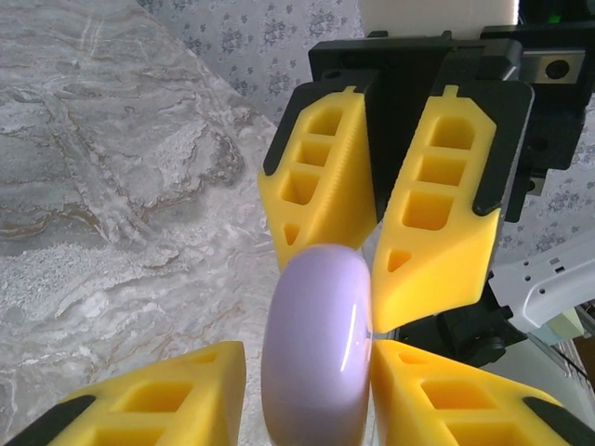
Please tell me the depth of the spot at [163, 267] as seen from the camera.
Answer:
13.4 in
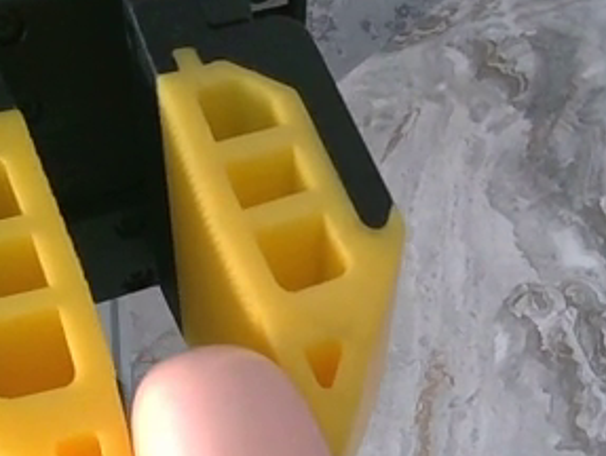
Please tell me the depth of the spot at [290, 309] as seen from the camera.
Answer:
4.1 in
